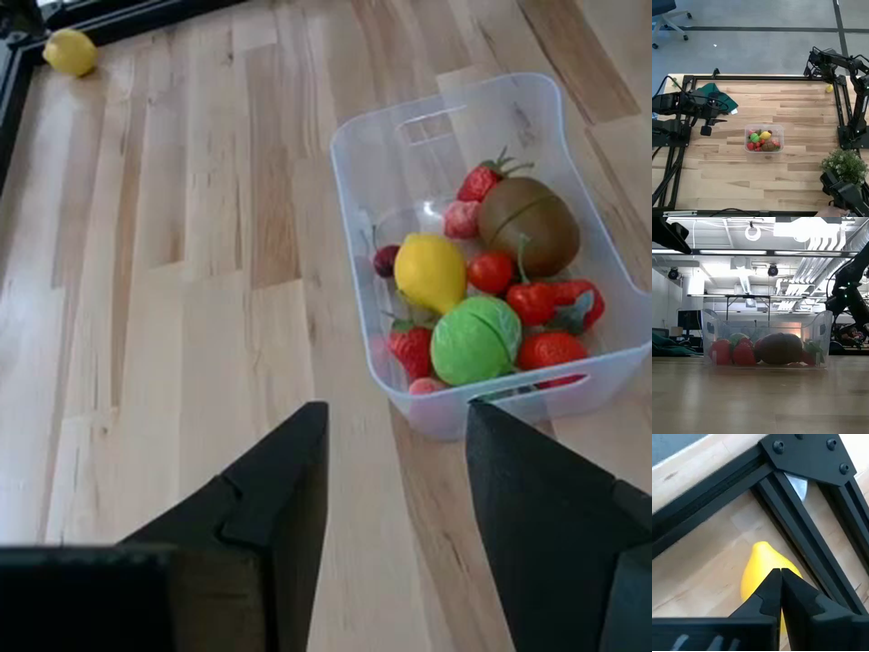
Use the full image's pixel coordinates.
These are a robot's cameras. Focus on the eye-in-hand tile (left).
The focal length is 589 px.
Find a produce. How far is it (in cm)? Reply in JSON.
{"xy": [474, 339], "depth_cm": 30.3}
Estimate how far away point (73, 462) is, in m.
0.375
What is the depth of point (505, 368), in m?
0.308
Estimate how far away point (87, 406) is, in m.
0.394
